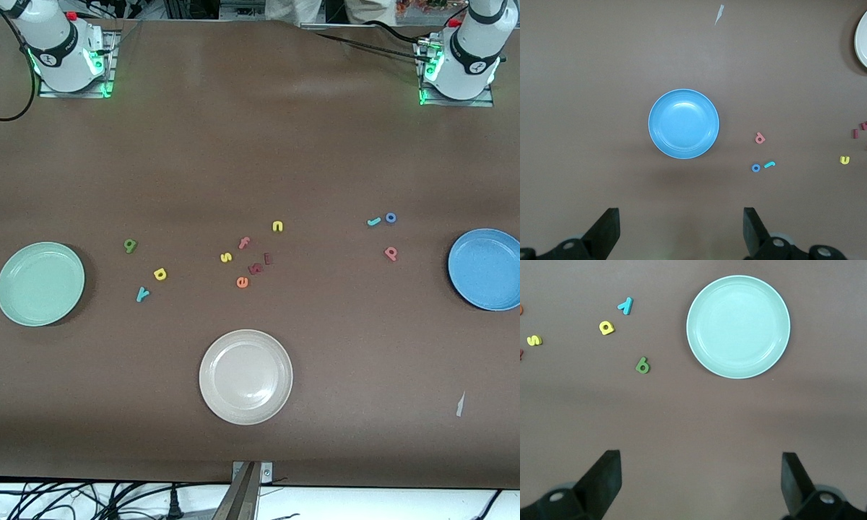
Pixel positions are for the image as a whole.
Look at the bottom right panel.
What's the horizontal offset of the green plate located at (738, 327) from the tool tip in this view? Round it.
About 5 centimetres to the right, I think.
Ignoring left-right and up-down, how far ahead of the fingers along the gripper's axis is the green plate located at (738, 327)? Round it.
Still 39 centimetres.
